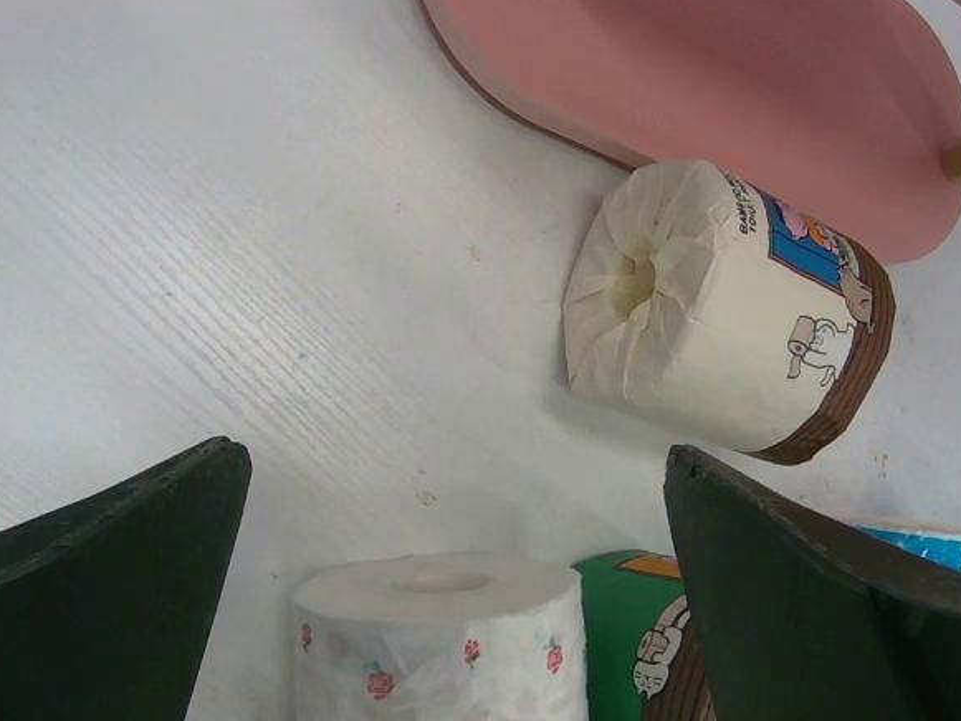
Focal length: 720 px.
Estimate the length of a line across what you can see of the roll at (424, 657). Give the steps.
Physical span ~ 10.1 cm
Opposite edges: (295, 657), (584, 657)
Span in the image = 584 - 295 = 289 px
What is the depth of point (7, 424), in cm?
26.7
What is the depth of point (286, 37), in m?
0.321
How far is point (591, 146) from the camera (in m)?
0.364
